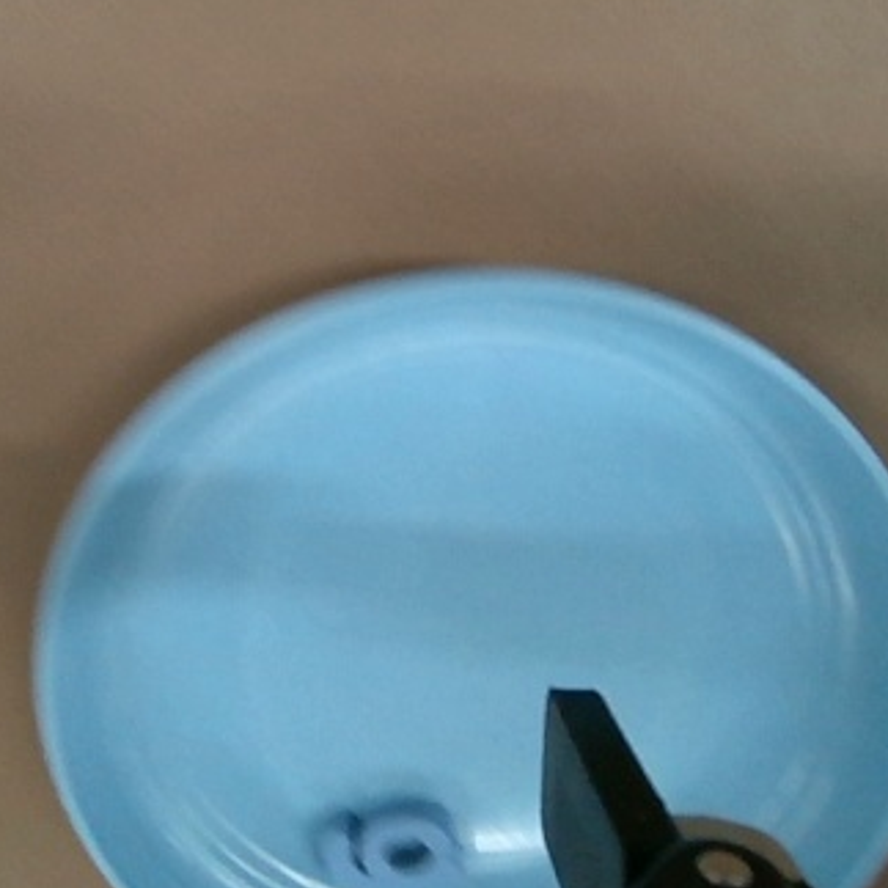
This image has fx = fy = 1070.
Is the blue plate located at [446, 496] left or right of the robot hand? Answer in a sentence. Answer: Relative to the end effector, the blue plate located at [446, 496] falls on the right.
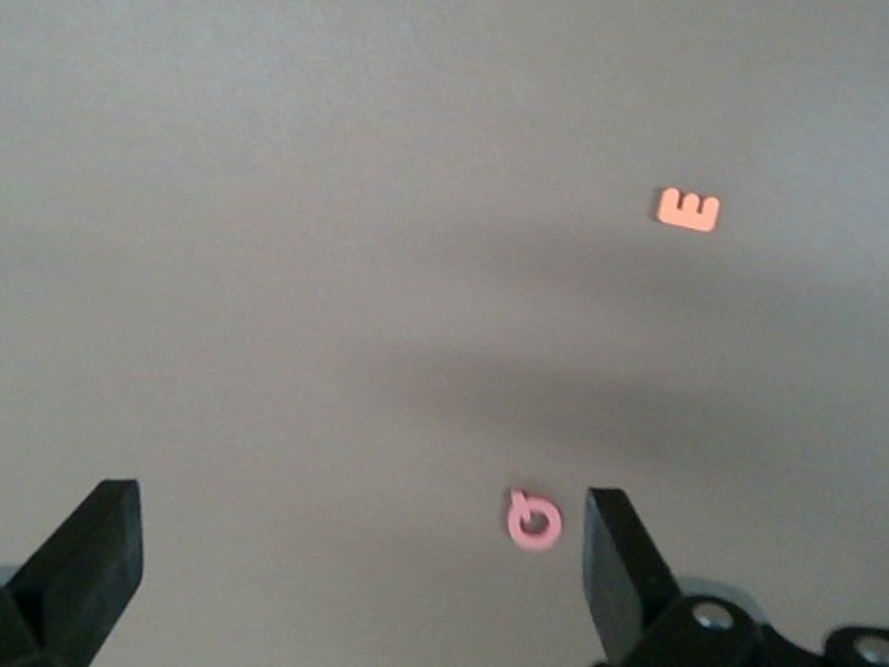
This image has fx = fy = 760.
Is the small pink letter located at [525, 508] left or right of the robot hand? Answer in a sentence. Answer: Relative to the end effector, the small pink letter located at [525, 508] falls on the right.
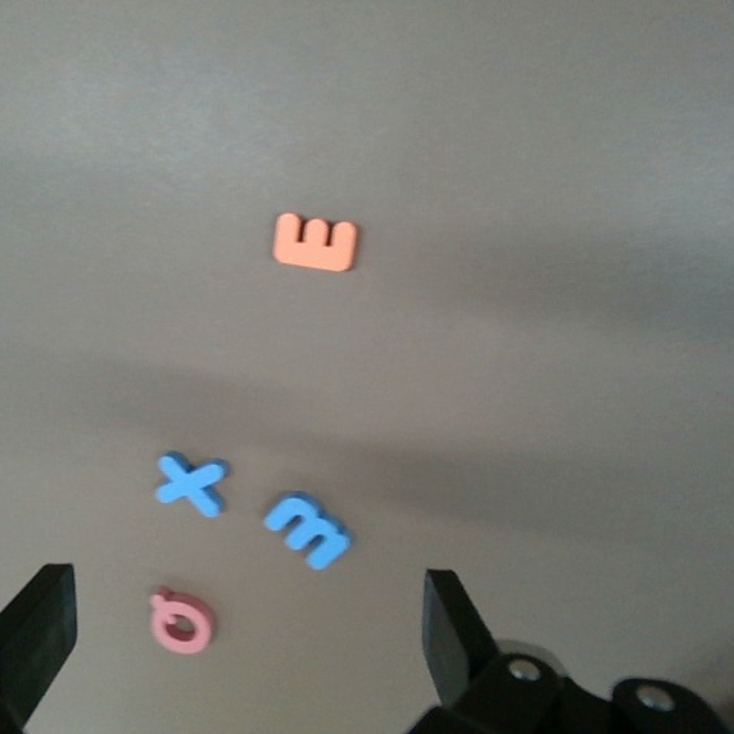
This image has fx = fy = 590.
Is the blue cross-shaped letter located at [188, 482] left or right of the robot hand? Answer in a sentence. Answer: Relative to the end effector, the blue cross-shaped letter located at [188, 482] falls on the left.
